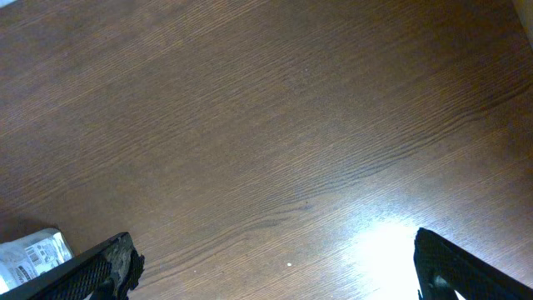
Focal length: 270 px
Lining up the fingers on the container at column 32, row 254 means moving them 0.26 m to the left and 0.16 m down.
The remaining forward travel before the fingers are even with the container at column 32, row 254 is 0.15 m.
